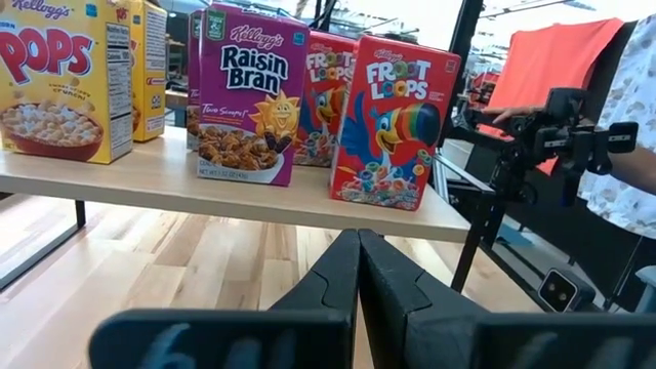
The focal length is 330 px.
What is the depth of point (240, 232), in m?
0.495
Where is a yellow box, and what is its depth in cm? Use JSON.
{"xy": [149, 45], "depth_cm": 29.9}
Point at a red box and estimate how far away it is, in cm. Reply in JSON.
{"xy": [329, 62], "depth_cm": 31.5}
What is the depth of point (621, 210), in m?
2.894
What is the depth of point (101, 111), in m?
0.245
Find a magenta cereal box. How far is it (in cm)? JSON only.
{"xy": [253, 47], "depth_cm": 24.0}
